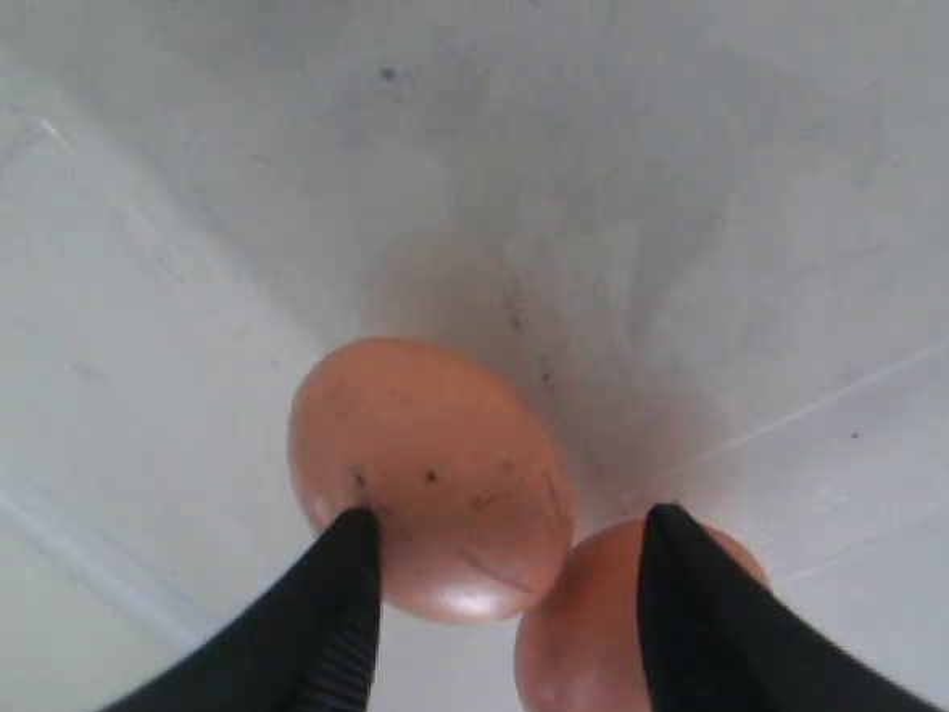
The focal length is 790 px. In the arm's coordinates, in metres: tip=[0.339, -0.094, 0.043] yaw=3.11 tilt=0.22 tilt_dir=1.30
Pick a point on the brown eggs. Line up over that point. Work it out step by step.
Brown eggs: pixel (427, 476)
Where the gripper would land: (509, 563)
Gap right in the picture ~ -0.012 m
Gap up in the picture ~ 0.013 m
Picture right, in the arm's axes = (cos(yaw), sin(yaw)) = (cos(3.11), sin(3.11)) = (-1.000, 0.032)
Picture up, in the arm's axes = (-sin(yaw), cos(yaw)) = (-0.032, -1.000)
Move = gap right * picture right + gap up * picture up = -0.012 * (-1.000, 0.032) + 0.013 * (-0.032, -1.000) = (0.012, -0.013) m
New position = tip + move = (0.339, -0.094) + (0.012, -0.013) = (0.351, -0.107) m
Length of the move = sqrt(0.012**2 + (-0.013)**2) = 0.018 m
Already lined up (within 0.02 m)? 0.018 < 0.02, so yes
